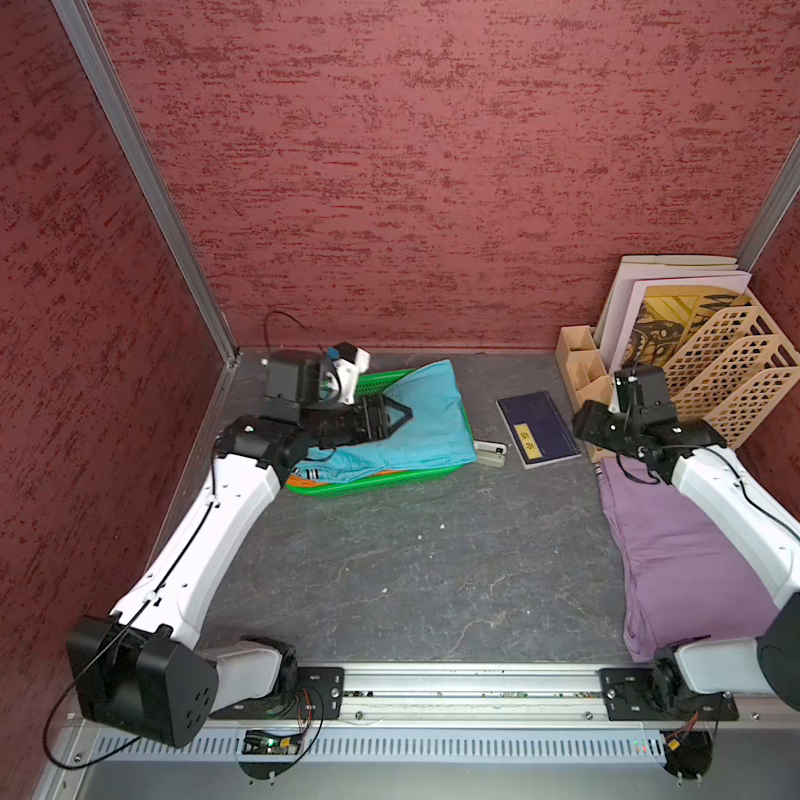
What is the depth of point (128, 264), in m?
0.871
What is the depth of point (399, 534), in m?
0.927
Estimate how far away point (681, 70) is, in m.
0.777
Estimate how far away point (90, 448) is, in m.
0.776
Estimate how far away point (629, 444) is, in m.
0.676
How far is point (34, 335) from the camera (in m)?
0.667
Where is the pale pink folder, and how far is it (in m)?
(638, 274), 0.994 m
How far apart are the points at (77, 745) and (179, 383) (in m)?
0.637
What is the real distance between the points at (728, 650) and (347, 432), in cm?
52.9
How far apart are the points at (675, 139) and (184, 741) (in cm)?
108.9
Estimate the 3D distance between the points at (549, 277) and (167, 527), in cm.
97.3
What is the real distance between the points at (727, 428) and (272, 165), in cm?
101.9
